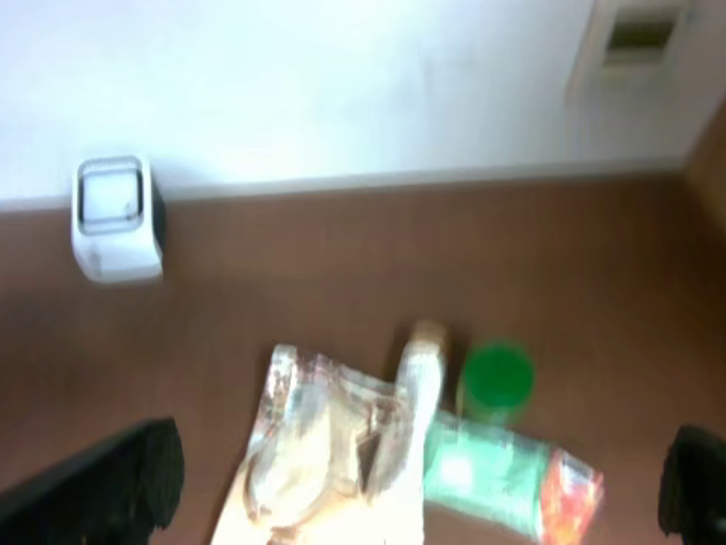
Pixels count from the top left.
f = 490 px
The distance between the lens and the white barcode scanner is 58.8 cm.
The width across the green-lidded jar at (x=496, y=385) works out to 6.5 cm.
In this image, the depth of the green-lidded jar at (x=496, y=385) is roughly 45.6 cm.
